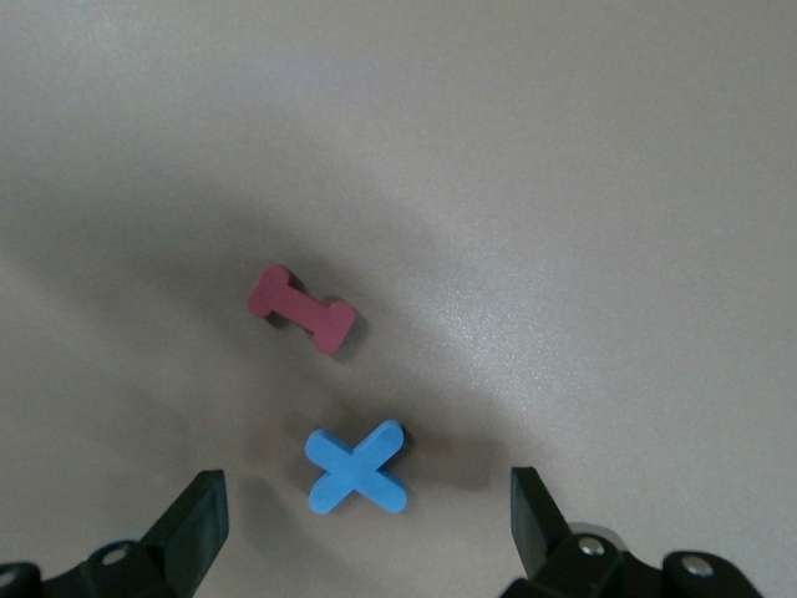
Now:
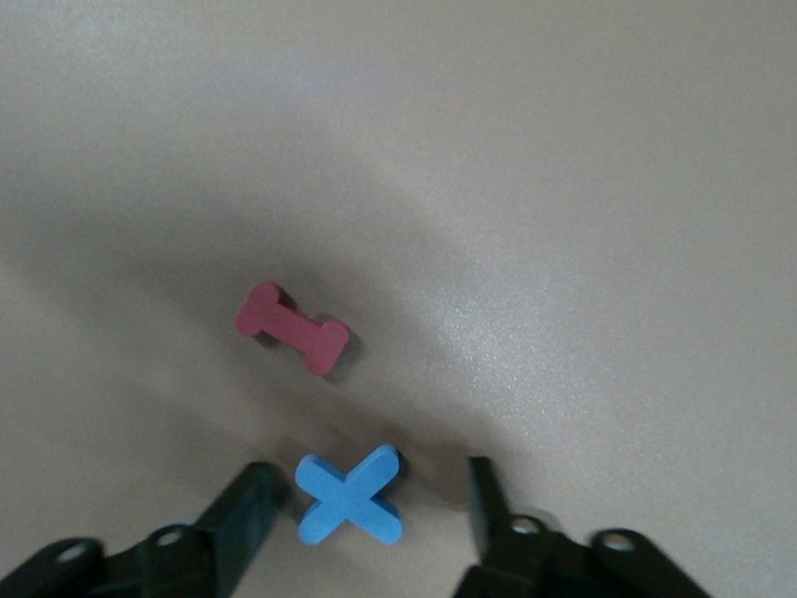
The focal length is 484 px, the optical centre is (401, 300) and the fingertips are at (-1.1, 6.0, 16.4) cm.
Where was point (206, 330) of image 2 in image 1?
[217, 313]
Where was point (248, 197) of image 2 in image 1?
[258, 184]
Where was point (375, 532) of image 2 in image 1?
[381, 502]
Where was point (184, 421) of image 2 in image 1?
[192, 402]
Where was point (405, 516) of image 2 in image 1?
[409, 486]
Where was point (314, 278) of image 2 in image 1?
[321, 262]
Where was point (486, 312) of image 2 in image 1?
[485, 293]
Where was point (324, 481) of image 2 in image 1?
[333, 454]
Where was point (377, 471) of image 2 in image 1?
[382, 444]
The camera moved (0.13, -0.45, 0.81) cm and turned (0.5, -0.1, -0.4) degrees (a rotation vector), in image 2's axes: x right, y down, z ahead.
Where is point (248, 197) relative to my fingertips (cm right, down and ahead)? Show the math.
Same point in image 1: (258, 184)
Lens distortion: small
With the camera's turn undone = (258, 184) rotated by (-0.5, 0.1, 0.4) degrees = (260, 188)
Shift in x = 260 - 248 = 12 px
Pixels from centre = 260 - 401 = -141 px
Depth = (focal length · move right - pixels from centre · move ahead) / shift = (484 · 0.13 - (-141) · 0.81) / 12 = (62.92 - (-114.21)) / 12 = 177.13 / 12 = 14.8 cm
Right of the camera = (x - centre x) · depth / focal length = (248 - 401) · 14.8 / 484 = -4.7 cm
Down from the camera = (y - centre y) · depth / focal length = (197 - 300) · 14.8 / 484 = -3.1 cm
Offset = (right, down, depth) - fingertips = (-4.7, -3.1, 14.8) - (-1.1, 6.0, 16.4) = (-3.6, -9.1, -1.6) cm
Between the fingers? no
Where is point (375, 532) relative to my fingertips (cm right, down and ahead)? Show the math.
Same point in image 1: (381, 502)
Lens distortion: small
With the camera's turn undone = (381, 502) rotated by (-0.5, 0.1, 0.4) degrees = (380, 507)
Shift in y = 507 - 532 = -25 px
Pixels from centre = 507 - 300 = 207 px
Depth = (focal length · move down - pixels from centre · move ahead) / shift = (484 · (-0.45) - 207 · 0.81) / (-25) = (-217.8 - 167.67) / (-25) = -385.47 / (-25) = 15.4 cm
Right of the camera = (x - centre x) · depth / focal length = (375 - 401) · 15.4 / 484 = -0.8 cm
Down from the camera = (y - centre y) · depth / focal length = (532 - 300) · 15.4 / 484 = 7.4 cm
Offset = (right, down, depth) - fingertips = (-0.8, 7.4, 15.4) - (-1.1, 6.0, 16.4) = (0.3, 1.4, -1.0) cm
Between the fingers? maybe
